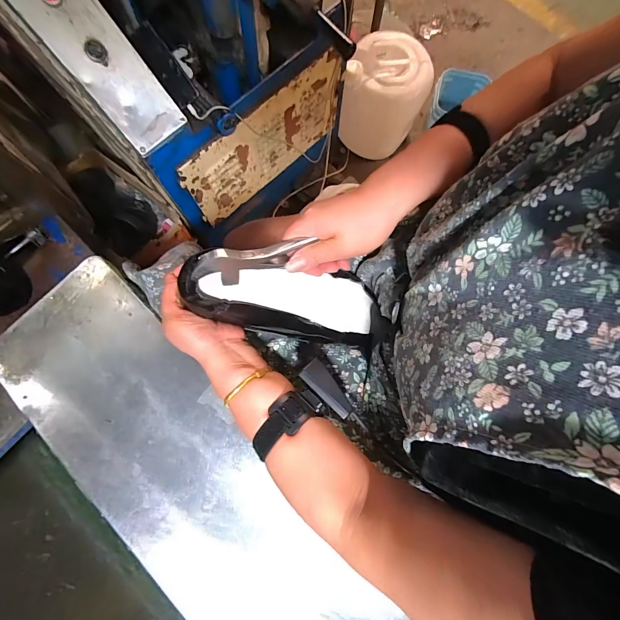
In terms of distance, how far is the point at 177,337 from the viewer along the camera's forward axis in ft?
1.160

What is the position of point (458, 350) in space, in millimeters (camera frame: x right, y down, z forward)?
(96, 26, 215)

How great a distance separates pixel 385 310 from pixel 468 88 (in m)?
1.510

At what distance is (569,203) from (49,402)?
0.617 m

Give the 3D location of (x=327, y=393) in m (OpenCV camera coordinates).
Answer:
(0.018, 0.090, 0.355)

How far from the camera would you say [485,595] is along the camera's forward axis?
17.0 cm

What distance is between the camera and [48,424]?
1.521 feet

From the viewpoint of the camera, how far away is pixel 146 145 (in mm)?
703

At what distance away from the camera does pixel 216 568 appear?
0.425 metres

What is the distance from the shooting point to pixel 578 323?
0.509ft

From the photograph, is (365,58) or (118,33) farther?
(365,58)

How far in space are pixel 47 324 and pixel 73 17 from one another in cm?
55.5

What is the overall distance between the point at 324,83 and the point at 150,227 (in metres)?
0.659

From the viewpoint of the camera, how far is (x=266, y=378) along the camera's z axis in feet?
1.148

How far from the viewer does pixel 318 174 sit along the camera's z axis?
4.324ft

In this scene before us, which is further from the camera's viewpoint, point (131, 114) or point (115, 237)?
point (115, 237)

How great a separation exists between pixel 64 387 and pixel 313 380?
0.379m

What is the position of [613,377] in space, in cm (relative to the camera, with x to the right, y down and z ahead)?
(12.6, 2.8, 13.7)

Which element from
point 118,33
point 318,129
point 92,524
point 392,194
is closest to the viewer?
point 392,194

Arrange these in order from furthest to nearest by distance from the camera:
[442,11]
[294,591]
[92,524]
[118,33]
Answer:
1. [442,11]
2. [118,33]
3. [92,524]
4. [294,591]

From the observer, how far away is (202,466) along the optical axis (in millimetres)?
460

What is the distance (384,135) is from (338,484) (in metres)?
1.357
